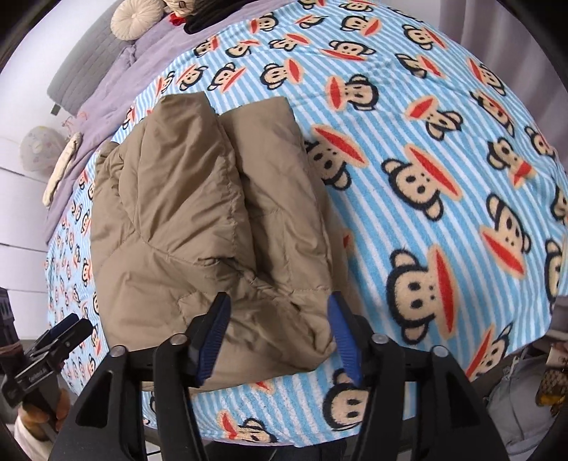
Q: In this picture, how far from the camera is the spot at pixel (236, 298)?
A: Approximately 0.139 metres.
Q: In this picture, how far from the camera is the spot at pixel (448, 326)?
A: Approximately 0.134 metres.
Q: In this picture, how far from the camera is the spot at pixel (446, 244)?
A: Approximately 0.156 metres.
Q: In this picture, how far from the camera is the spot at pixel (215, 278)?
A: Approximately 0.132 metres.
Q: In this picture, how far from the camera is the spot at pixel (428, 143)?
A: Approximately 0.183 metres.
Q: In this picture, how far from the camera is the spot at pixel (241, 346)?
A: Approximately 0.130 metres.
